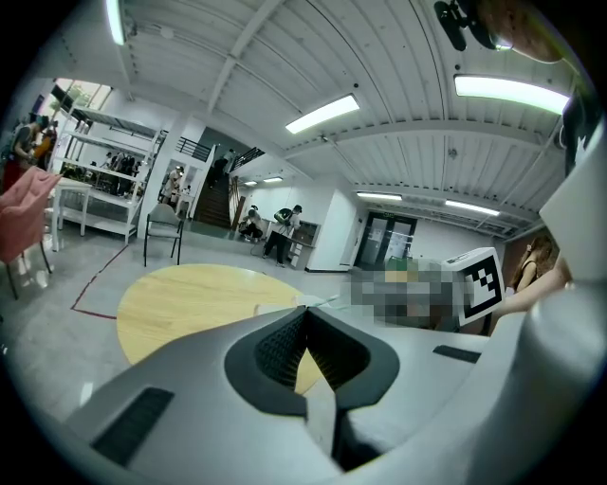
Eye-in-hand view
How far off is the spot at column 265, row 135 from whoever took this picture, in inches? I'd say 120.4 inches.
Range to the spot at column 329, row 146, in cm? Looks like 257.0 centimeters.
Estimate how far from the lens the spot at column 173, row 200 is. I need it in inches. Depth: 175.4 inches.
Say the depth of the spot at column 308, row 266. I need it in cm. Estimated at 408.3 centimeters.
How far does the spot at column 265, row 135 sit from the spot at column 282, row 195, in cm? Around 245.0 centimeters, point to point.
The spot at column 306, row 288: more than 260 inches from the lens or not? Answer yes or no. no
